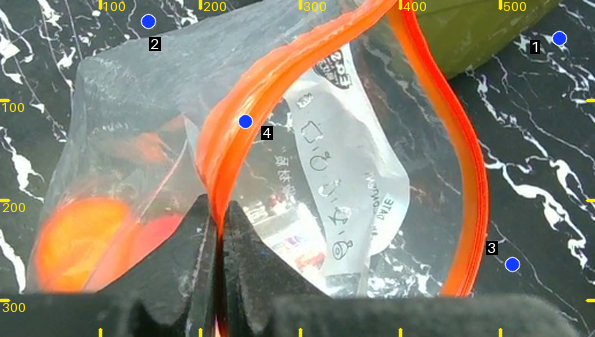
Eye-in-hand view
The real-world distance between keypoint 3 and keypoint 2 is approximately 36 centimeters.
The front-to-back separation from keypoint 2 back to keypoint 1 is 13 centimeters.
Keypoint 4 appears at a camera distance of 9 centimeters.
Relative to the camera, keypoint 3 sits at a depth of 42 centimeters.
